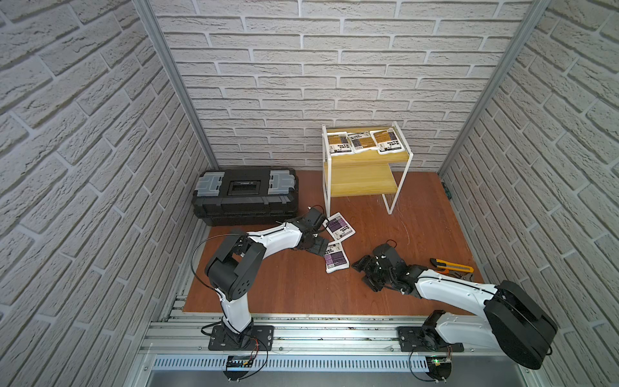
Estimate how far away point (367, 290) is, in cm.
86.4
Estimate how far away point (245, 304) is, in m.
0.60
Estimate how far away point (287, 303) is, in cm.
82.8
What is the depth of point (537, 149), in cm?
71.6
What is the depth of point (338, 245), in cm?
95.9
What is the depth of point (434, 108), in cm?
98.7
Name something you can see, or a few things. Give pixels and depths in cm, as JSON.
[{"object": "yellow utility knife", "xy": [437, 262], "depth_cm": 90.7}, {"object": "black plastic toolbox", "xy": [221, 196], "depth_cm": 90.4}]
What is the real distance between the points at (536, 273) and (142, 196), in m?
1.24
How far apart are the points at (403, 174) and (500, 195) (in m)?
0.36
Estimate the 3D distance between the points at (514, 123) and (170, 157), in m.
1.23
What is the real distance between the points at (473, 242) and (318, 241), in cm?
69.9
